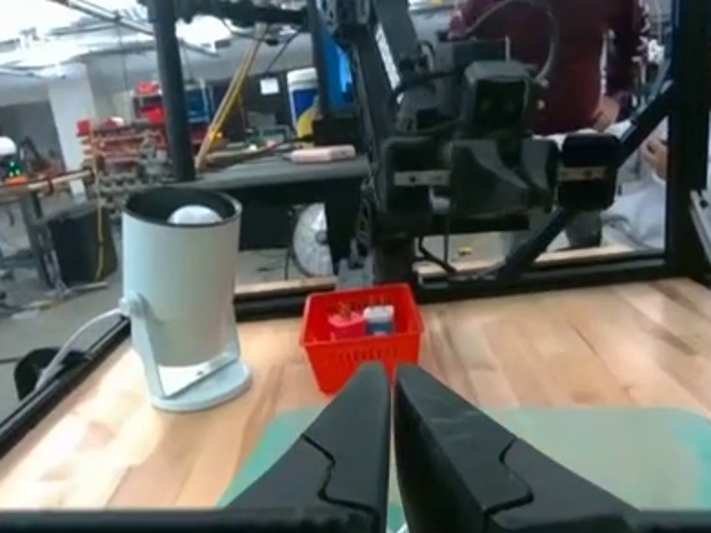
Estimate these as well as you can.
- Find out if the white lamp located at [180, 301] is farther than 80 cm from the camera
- nope
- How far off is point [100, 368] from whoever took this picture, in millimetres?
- Looks like 502 mm.
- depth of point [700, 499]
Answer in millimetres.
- 298 mm, roughly.
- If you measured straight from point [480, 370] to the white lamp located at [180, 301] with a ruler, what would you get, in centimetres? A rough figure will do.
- Roughly 24 cm in a straight line.
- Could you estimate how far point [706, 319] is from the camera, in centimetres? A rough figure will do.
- That's 48 cm.
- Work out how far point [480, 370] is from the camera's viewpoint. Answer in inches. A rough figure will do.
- 17 in.
